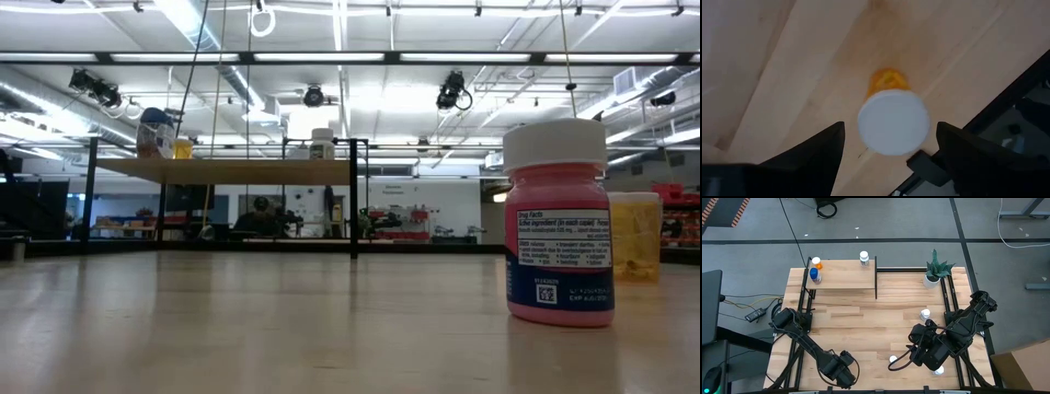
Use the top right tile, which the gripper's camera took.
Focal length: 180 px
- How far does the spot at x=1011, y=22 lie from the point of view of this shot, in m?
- 0.147 m
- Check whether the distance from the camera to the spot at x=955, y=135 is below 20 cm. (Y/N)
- Y
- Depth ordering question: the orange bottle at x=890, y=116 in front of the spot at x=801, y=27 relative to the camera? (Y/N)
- Y
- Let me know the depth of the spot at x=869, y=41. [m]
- 0.153 m
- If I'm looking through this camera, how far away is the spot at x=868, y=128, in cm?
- 11.2 cm
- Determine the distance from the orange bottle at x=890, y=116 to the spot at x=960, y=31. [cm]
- 10.2 cm
